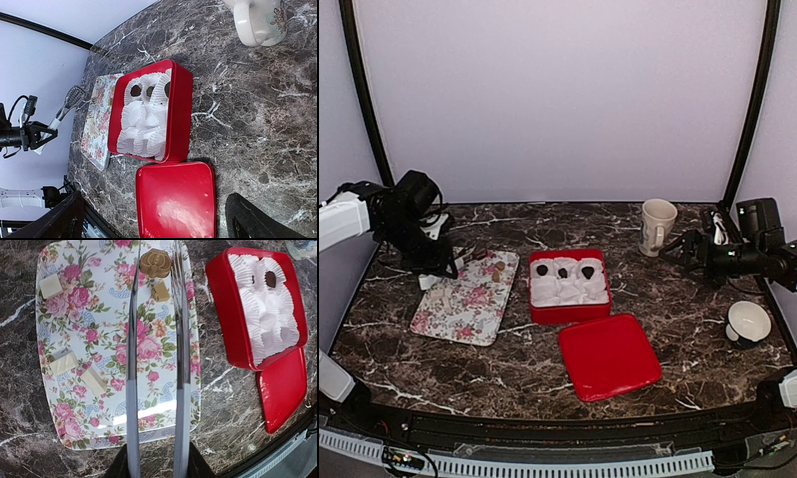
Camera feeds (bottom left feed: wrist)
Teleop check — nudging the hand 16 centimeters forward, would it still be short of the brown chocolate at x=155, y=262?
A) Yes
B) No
B

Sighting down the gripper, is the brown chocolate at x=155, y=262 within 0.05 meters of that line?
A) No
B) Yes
A

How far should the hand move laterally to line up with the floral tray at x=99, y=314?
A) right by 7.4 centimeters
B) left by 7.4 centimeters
B

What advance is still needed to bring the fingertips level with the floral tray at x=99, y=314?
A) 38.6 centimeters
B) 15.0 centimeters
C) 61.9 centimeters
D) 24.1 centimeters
B

